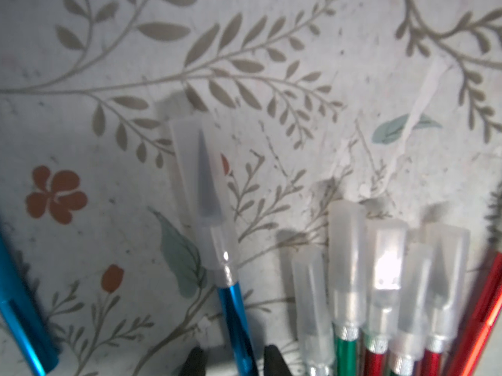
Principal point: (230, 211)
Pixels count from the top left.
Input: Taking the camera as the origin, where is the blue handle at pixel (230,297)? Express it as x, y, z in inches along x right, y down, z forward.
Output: (0.0, 1.0, 3.3)
